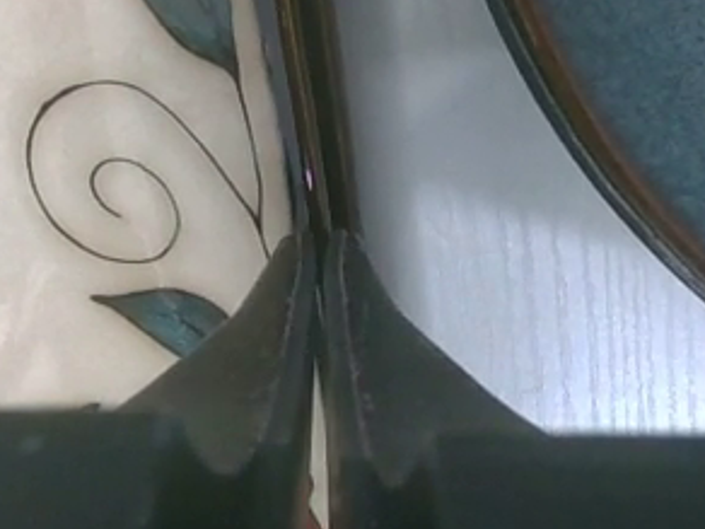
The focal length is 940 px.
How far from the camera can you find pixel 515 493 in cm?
3.3

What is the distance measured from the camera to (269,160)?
0.158 metres

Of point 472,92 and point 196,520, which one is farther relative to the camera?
point 472,92

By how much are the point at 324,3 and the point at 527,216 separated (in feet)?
0.172

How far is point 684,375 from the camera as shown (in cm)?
17.4

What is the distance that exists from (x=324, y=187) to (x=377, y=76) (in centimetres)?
2.2

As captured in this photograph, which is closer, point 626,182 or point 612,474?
point 612,474

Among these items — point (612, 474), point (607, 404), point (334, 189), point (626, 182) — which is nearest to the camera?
point (612, 474)

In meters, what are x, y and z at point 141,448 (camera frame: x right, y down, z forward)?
(-0.008, 0.007, 0.037)

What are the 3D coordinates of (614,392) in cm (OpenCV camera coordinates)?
(4.8, 2.3, 17.9)

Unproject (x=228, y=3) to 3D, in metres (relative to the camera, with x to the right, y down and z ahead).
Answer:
(-0.020, -0.042, 0.147)

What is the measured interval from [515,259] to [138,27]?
77mm

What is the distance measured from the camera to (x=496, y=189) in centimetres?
16.6

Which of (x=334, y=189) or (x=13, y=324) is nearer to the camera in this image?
(x=334, y=189)

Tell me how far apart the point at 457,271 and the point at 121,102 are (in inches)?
2.67

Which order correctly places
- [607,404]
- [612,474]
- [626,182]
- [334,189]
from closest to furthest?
[612,474] < [626,182] < [334,189] < [607,404]

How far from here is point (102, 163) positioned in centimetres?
16.8

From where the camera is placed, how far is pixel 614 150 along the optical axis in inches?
4.83

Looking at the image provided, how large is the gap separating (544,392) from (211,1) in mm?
95

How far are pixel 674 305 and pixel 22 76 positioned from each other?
4.81 inches

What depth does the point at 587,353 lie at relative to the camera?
176 mm

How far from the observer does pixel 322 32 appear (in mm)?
146

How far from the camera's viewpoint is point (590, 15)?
0.385 feet
